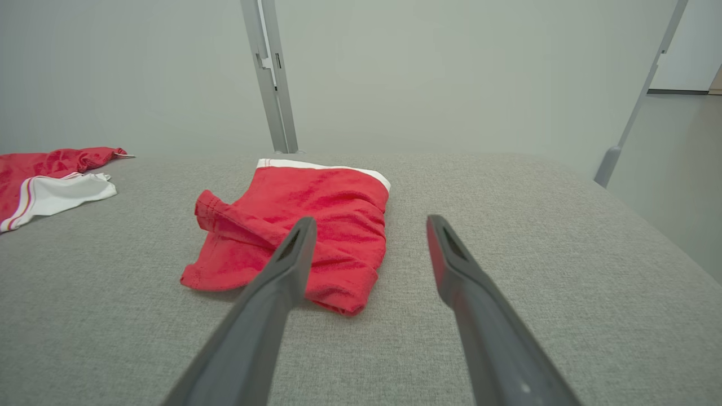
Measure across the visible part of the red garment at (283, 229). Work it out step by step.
Actual size: about 16.4 cm
Opposite edges: (196, 214), (385, 247)
Size in the image = sqrt((385 - 196)^2 + (247 - 214)^2) = 192 px
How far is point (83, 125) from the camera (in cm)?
82.7
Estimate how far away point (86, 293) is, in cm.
23.8
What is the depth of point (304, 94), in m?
0.755
